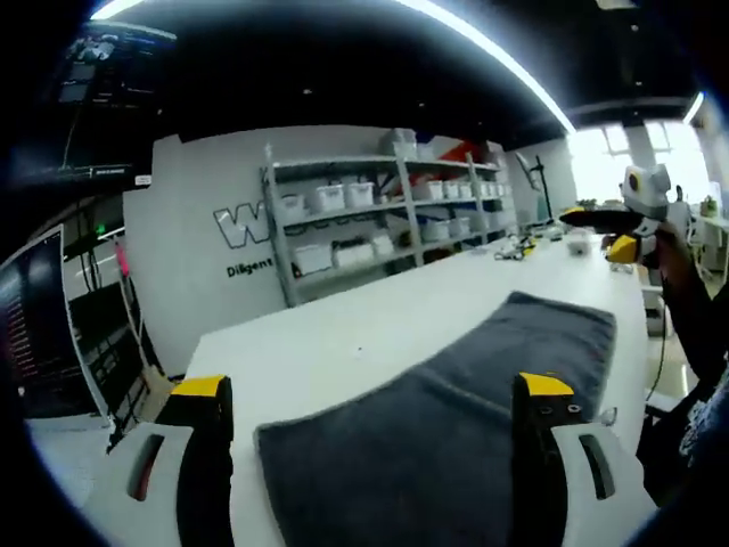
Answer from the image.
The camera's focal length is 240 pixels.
Range to the surface at (x=396, y=309)? 0.79 m.
Find the distance between the towel at (x=456, y=410) and the camera. 0.29 m.
For the log: distance between the towel at (x=456, y=410) and the surface at (x=431, y=189)? 3.03 m.
Depth to the surface at (x=368, y=156), please. 2.39 m.
I want to know how far the surface at (x=460, y=452) is from the camera. 0.21 m.
